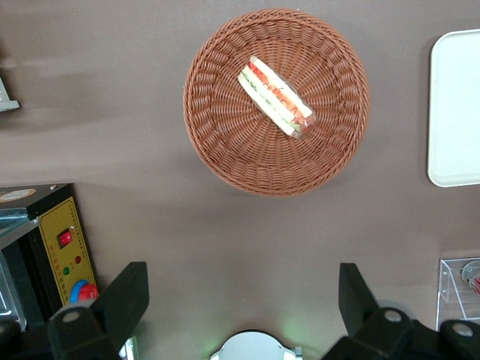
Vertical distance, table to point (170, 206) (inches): 0.0
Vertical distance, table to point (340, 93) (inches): 0.7
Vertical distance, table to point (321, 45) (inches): 1.3
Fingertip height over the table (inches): 16.9
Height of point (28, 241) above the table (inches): 5.2
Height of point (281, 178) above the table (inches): 1.2
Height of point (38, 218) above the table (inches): 4.3
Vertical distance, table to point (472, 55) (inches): 0.0
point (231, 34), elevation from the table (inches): 2.0
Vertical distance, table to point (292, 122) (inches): 5.0
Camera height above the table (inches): 22.5
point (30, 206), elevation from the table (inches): 4.5
